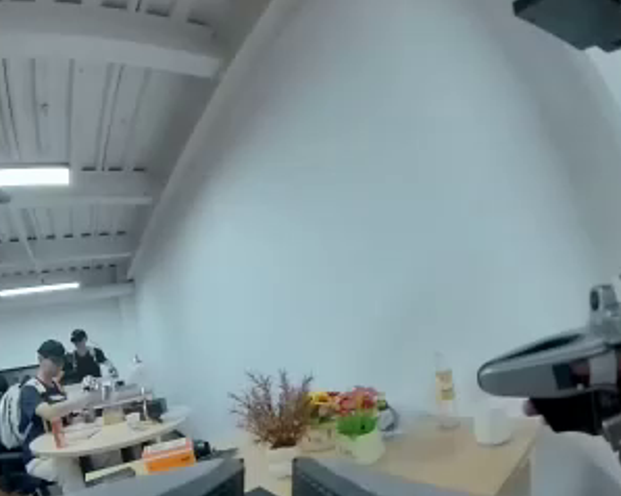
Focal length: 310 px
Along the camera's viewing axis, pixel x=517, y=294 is 32.9 in out.
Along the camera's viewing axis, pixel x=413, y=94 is 42.7 in out.
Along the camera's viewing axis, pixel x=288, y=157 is 63.4 in out.
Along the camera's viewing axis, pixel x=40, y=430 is 52.5 in out.
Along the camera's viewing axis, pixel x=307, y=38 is 57.9 in out.
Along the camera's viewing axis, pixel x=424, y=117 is 41.7 in out.
